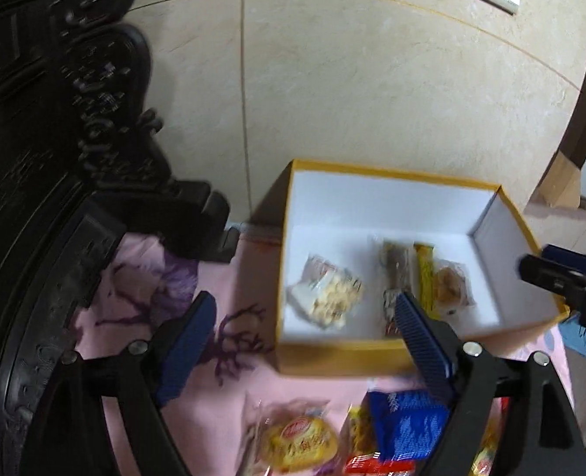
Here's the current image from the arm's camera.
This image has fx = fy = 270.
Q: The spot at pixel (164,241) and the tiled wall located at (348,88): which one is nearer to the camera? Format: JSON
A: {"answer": "tiled wall located at (348,88)"}
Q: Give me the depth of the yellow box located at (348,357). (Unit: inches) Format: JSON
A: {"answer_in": 7.4}
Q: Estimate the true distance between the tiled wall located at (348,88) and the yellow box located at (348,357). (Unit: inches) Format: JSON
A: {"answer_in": 10.3}
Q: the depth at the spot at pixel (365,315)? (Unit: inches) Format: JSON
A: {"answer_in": 12.1}
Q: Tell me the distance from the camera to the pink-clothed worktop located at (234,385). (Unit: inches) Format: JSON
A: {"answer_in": 9.9}
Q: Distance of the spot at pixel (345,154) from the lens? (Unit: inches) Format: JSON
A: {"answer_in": 12.4}
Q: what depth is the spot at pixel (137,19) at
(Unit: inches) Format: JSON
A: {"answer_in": 7.4}
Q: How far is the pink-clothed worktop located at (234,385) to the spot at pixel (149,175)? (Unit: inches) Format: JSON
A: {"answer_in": 9.6}
